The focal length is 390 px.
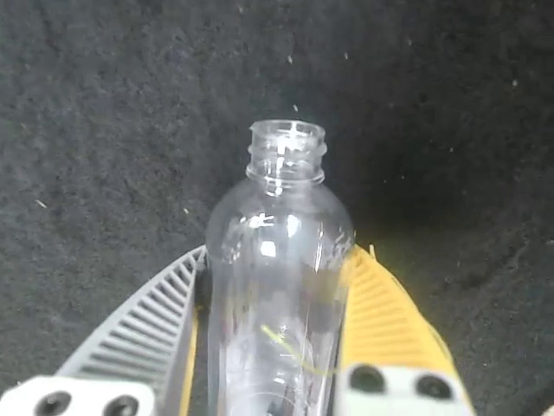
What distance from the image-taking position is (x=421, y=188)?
0.404 ft

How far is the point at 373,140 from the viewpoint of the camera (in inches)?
4.63

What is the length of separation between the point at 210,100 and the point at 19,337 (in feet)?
0.392

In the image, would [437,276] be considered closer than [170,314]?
No

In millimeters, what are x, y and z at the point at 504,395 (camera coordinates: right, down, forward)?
(97, 79, 161)

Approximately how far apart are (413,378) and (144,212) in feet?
0.296

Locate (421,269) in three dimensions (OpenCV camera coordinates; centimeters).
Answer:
(5.3, 2.3, 13.6)

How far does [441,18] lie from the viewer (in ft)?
0.341

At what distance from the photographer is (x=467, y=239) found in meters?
0.131

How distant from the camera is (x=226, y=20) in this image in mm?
103

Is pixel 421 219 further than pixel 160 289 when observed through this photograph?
Yes

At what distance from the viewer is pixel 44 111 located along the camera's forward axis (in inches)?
4.49

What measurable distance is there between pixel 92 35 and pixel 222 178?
0.052m

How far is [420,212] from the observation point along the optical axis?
0.415 ft

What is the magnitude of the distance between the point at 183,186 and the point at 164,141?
1.5cm

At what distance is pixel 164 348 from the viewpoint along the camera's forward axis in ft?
0.292

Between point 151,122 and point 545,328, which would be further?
point 545,328

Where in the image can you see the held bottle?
[286,199]
